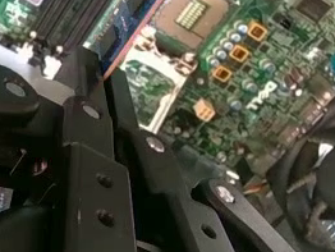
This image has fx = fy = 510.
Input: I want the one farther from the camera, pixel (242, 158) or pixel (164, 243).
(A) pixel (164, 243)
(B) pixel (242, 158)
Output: B
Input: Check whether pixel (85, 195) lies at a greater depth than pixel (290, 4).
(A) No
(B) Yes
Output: A
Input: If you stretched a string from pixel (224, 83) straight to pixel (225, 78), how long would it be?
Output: 0.011 m.
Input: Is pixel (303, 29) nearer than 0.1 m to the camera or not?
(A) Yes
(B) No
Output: B
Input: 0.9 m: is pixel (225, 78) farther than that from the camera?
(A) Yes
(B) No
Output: B
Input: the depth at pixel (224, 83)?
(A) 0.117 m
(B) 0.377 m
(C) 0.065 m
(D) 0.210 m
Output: B
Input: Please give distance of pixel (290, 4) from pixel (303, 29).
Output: 0.022 m.
